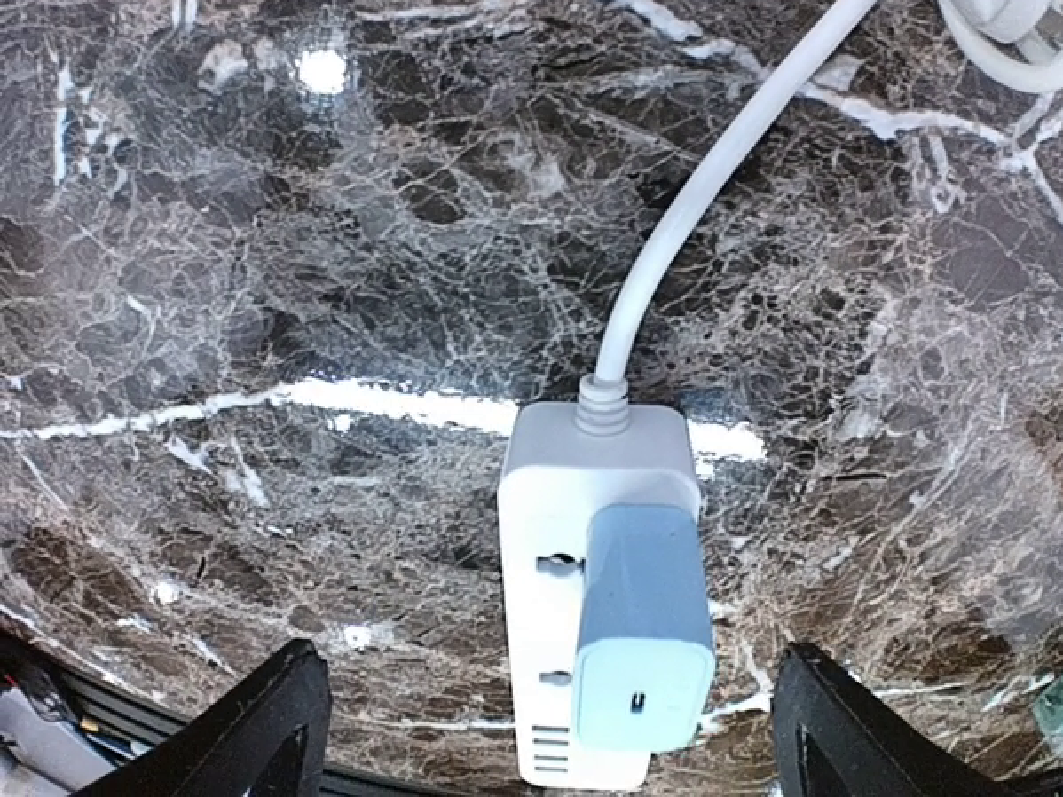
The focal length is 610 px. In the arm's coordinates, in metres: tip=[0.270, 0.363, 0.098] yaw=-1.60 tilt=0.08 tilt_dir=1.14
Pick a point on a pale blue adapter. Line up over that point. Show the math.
Pale blue adapter: pixel (645, 650)
Going straight down, the gripper lands at: (570, 504)
Gap right in the picture ≈ 0.016 m
Gap up in the picture ≈ -0.004 m
Picture right, in the arm's axes = (cos(yaw), sin(yaw)) = (cos(-1.60), sin(-1.60)) = (-0.029, -1.000)
Picture up, in the arm's axes = (-sin(yaw), cos(yaw)) = (1.000, -0.029)
Move = gap right * picture right + gap up * picture up = 0.016 * (-0.029, -1.000) + (-0.004) * (1.000, -0.029) = (-0.004, -0.016) m
Goal = tip + move = (0.270, 0.363) + (-0.004, -0.016) = (0.266, 0.347) m
Distance to move = sqrt((-0.004)^2 + (-0.016)^2) = 0.016 m
Lined up before moving (within 0.02 m)? 0.016 < 0.02, so yes
